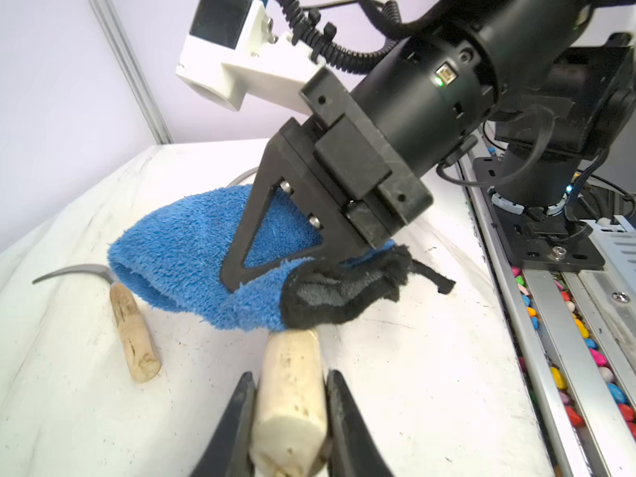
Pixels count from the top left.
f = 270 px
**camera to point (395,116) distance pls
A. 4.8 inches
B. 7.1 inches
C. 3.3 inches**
A.

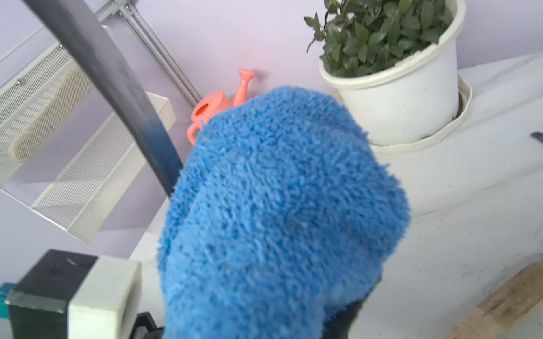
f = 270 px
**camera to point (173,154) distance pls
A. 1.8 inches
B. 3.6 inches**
B.

